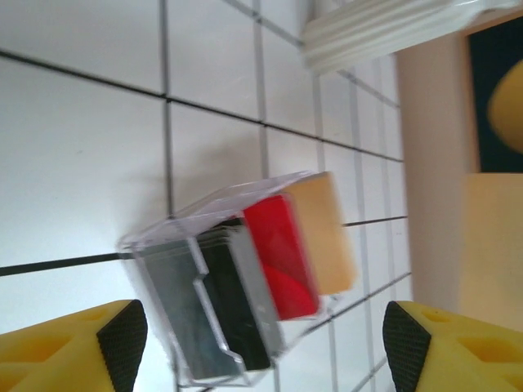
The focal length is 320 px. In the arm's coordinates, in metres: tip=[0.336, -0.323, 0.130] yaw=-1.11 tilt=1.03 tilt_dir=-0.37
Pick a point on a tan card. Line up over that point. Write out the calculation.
Tan card: at (327, 238)
Going straight down, the gripper lands at: (86, 284)
Gap right in the image: about 0.126 m
Gap up in the image: about 0.026 m
Image right, in the arm's axes = (cos(yaw), sin(yaw)) = (cos(-1.11), sin(-1.11)) = (0.445, -0.896)
Image up, in the arm's axes = (-sin(yaw), cos(yaw)) = (0.896, 0.445)
Move = gap right * image right + gap up * image up = 0.126 * (0.445, -0.896) + 0.026 * (0.896, 0.445) = (0.079, -0.101) m
Goal = tip + move = (0.336, -0.323) + (0.079, -0.101) = (0.415, -0.424) m
Length of the move = sqrt(0.079^2 + (-0.101)^2) = 0.128 m
Lined up before moving (within 0.02 m)? 0.128 >= 0.02, so no
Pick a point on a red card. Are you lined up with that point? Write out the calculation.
Red card: at (277, 254)
Going straight down, the gripper lands at: (86, 284)
Gap right in the image: about 0.091 m
Gap up in the image: about 0.015 m
Image right, in the arm's axes = (cos(yaw), sin(yaw)) = (cos(-1.11), sin(-1.11)) = (0.445, -0.896)
Image up, in the arm's axes = (-sin(yaw), cos(yaw)) = (0.896, 0.445)
Move = gap right * image right + gap up * image up = 0.091 * (0.445, -0.896) + 0.015 * (0.896, 0.445) = (0.054, -0.075) m
Goal = tip + move = (0.336, -0.323) + (0.054, -0.075) = (0.390, -0.398) m
Length of the move = sqrt(0.054^2 + (-0.075)^2) = 0.092 m
Lined up (within 0.02 m)? 0.092 >= 0.02, so no
